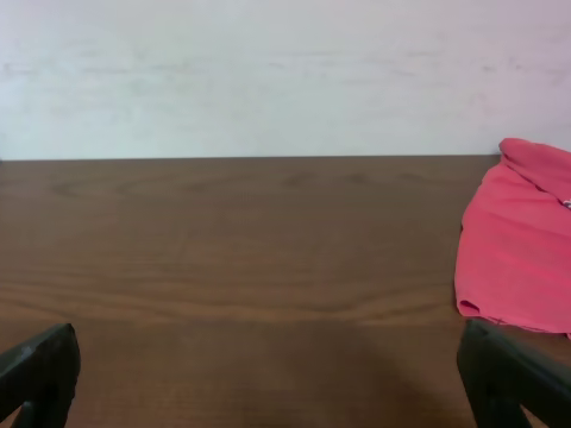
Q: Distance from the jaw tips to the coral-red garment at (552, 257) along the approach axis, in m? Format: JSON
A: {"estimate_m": 0.238}
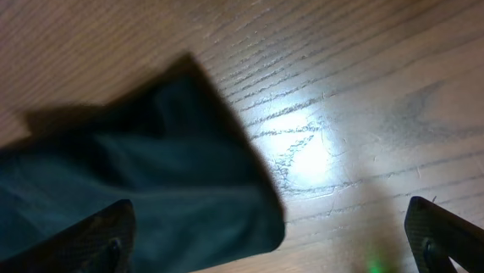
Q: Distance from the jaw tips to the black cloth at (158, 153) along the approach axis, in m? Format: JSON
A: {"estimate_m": 0.089}
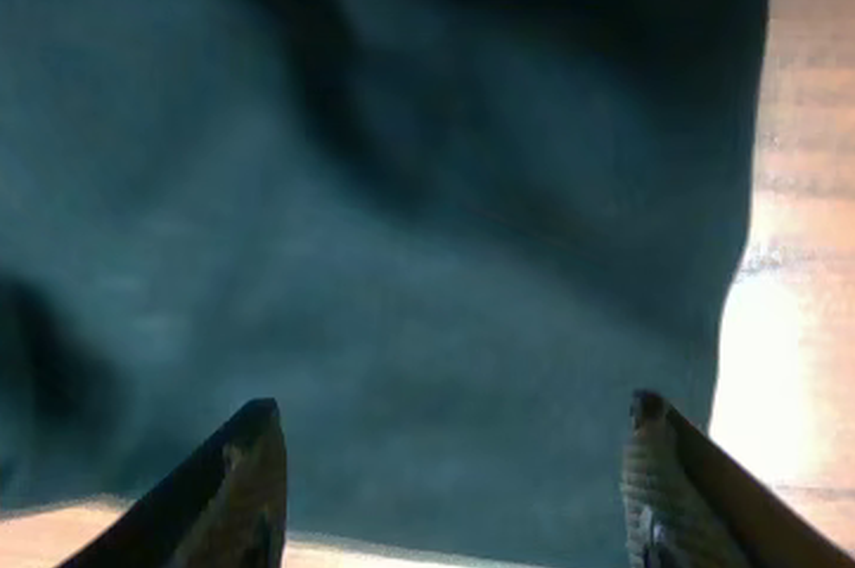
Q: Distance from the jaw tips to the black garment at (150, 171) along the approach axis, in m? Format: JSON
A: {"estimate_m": 0.072}
